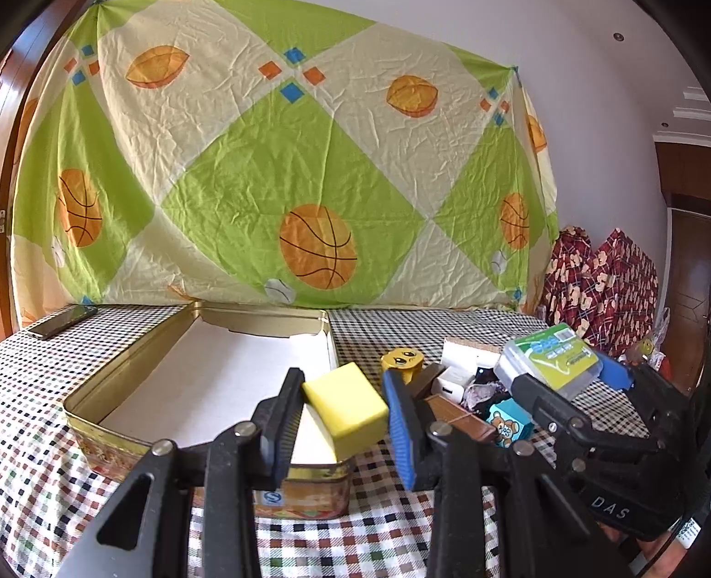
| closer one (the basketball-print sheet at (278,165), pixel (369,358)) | pixel (369,358) |
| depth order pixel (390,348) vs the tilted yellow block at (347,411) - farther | pixel (390,348) |
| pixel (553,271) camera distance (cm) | 77.1 |
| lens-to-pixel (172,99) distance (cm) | 35.1 |
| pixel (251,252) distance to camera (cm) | 48.1 |
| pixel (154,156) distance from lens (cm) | 37.0 |
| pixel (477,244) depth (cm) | 64.6 |
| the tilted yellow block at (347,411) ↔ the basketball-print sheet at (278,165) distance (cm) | 47.1 |
